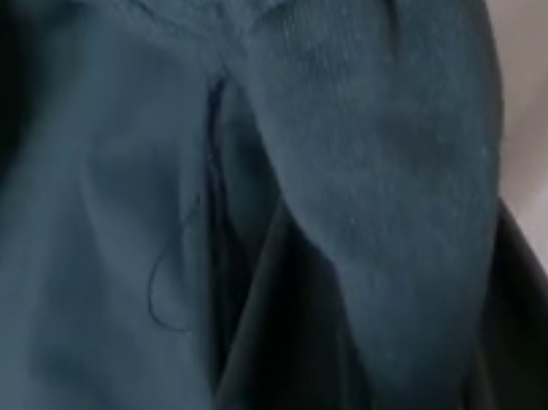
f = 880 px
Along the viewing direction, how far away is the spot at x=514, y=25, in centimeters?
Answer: 96.0 cm.
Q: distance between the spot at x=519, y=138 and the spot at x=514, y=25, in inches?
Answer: 7.5 in.
